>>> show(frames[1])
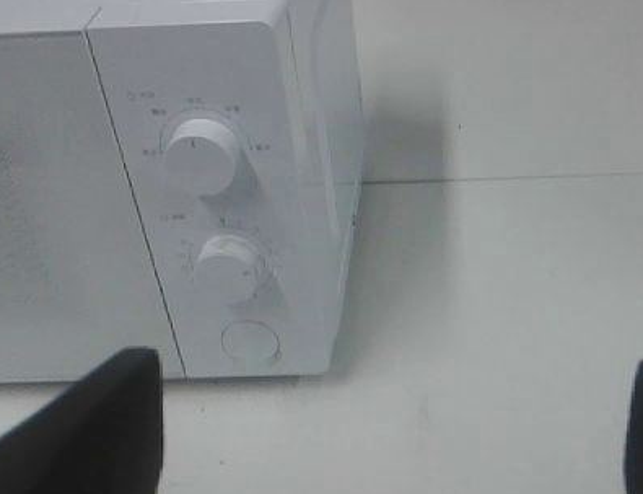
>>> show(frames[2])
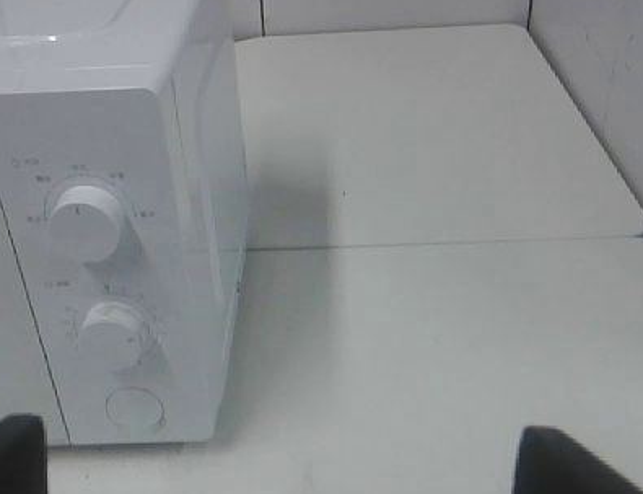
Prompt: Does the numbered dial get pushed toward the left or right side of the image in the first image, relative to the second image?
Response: right

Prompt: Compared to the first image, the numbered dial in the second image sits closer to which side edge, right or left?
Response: left

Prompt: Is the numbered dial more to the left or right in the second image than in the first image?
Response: left

